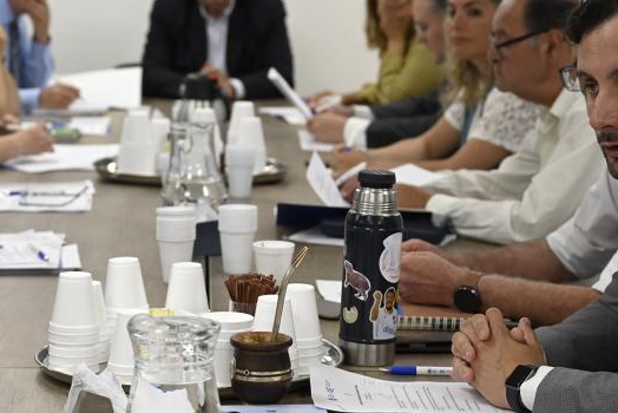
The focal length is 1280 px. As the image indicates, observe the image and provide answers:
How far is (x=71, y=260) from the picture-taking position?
251cm

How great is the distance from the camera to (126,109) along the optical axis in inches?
216

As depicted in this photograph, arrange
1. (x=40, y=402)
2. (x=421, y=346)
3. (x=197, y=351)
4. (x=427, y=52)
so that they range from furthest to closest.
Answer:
(x=427, y=52), (x=421, y=346), (x=40, y=402), (x=197, y=351)

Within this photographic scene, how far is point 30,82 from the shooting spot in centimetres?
622

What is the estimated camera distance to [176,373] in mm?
1238

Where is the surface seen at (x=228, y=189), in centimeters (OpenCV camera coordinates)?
(-21, -5, 338)

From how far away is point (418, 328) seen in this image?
2.06 metres

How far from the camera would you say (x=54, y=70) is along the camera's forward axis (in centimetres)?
670

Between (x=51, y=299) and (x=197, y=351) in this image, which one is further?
(x=51, y=299)

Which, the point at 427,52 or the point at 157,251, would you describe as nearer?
the point at 157,251

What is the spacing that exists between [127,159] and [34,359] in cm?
177

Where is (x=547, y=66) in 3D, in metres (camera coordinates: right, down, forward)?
(0.57, -0.33, 3.07)

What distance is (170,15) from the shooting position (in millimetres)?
6400

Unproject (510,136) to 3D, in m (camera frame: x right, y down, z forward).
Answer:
(0.57, -0.20, 3.67)

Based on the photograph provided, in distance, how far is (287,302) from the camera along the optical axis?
1696mm

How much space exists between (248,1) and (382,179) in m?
4.81

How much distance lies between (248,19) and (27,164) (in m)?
2.74

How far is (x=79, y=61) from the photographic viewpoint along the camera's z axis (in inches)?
284

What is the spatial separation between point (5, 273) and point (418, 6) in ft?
8.69

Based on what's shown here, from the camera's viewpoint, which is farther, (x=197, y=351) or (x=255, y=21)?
(x=255, y=21)

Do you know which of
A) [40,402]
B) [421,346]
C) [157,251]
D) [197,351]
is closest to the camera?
[197,351]

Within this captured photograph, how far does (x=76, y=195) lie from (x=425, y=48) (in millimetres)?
2439

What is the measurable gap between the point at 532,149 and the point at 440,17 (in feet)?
4.54
